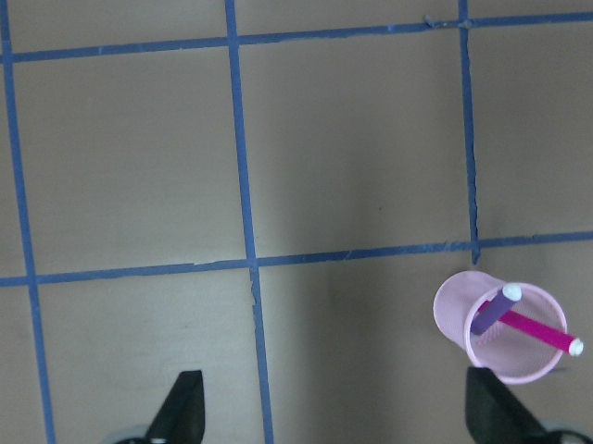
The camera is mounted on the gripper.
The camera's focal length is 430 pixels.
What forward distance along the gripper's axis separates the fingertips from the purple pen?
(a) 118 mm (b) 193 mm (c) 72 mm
b
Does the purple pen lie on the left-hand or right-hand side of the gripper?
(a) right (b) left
a
